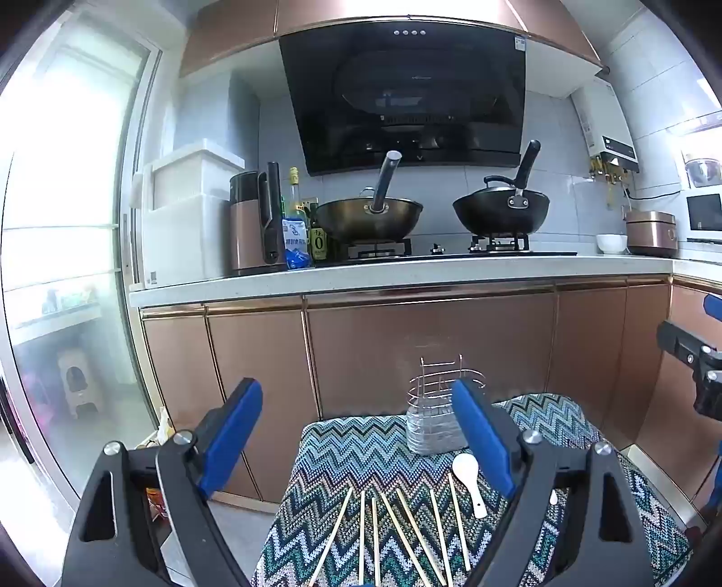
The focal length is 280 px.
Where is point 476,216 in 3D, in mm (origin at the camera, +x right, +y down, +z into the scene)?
(349, -256, 731)

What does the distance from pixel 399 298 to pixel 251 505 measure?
87.7 cm

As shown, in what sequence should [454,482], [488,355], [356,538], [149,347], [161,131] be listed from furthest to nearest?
1. [161,131]
2. [149,347]
3. [488,355]
4. [454,482]
5. [356,538]

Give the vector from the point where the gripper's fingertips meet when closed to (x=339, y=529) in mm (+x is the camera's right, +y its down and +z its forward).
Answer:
(-26, 288, 168)

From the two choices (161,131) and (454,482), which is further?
(161,131)

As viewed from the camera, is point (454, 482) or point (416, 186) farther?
point (416, 186)

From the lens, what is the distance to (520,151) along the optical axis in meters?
0.965

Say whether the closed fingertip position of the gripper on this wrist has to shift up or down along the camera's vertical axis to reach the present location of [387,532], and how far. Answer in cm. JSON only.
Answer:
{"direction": "down", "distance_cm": 28.3}

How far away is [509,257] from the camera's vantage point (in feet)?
1.695

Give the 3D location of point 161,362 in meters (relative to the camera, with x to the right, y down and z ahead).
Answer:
(-0.575, 0.171, 0.654)

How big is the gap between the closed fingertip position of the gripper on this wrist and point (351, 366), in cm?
47.7

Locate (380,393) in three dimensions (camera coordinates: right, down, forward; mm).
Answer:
(51, 203, 603)

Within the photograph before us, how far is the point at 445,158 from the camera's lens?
3.206 feet

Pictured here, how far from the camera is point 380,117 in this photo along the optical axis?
0.848 m

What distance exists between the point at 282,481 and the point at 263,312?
52.4 centimetres

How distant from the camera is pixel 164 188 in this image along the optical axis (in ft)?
1.899

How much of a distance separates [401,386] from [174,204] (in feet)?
2.364

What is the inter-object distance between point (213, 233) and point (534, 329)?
0.803 m

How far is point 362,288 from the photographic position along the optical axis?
0.559 metres

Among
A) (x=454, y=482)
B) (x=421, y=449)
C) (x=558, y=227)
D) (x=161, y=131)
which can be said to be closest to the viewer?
(x=454, y=482)

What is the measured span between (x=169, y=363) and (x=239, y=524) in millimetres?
617

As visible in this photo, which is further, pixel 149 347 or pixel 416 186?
pixel 416 186

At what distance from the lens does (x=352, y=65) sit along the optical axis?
663 millimetres

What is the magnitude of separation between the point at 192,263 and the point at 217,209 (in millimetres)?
153

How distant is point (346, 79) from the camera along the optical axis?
2.266 feet

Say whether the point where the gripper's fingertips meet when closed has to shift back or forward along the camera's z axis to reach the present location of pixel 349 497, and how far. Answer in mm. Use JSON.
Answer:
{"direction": "forward", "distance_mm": 233}

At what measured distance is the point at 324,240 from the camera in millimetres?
1039
